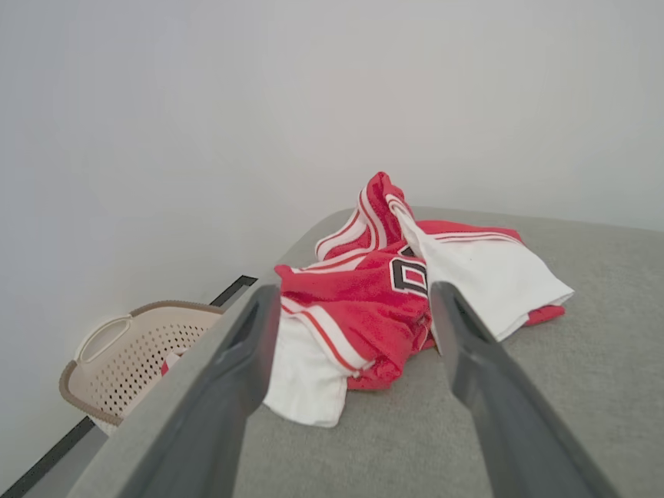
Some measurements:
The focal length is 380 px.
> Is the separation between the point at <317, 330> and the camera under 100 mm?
no
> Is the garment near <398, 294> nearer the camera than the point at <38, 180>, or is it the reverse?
the garment near <398, 294>
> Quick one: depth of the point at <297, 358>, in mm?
284 mm
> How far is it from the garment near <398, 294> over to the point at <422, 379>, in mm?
62 mm
